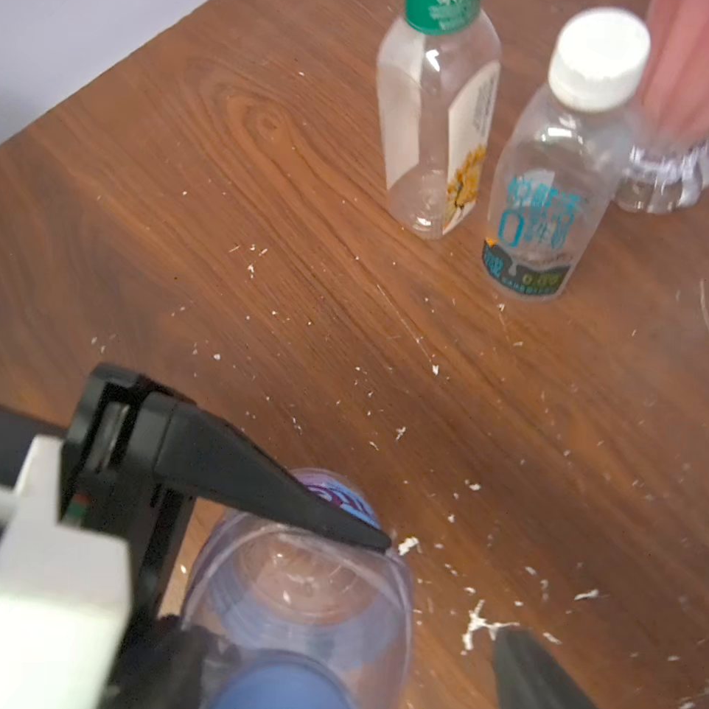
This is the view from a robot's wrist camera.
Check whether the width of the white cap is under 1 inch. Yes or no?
no
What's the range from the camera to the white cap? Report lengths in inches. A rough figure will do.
9 inches
